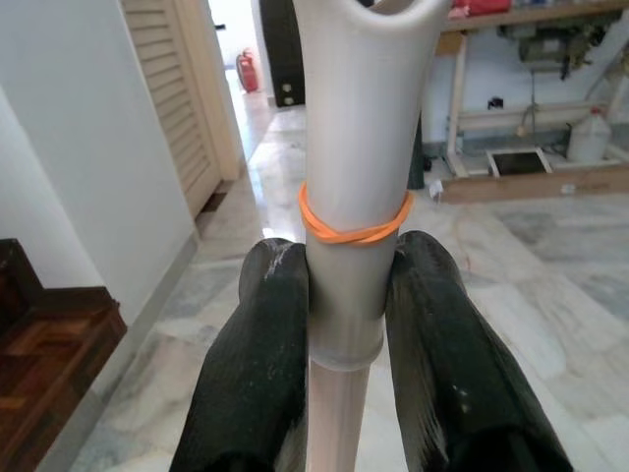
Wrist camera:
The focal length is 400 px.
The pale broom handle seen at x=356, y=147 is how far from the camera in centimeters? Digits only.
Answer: 6.9
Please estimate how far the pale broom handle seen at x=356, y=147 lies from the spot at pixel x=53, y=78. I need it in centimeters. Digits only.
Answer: 108.6
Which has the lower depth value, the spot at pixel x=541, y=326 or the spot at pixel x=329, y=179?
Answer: spot at pixel x=329, y=179
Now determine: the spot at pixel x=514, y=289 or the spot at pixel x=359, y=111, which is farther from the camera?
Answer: spot at pixel x=514, y=289
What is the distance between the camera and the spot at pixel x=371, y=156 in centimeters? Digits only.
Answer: 7.0
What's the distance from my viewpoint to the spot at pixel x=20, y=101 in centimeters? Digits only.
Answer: 82.1
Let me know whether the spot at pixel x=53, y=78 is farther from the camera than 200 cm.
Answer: no
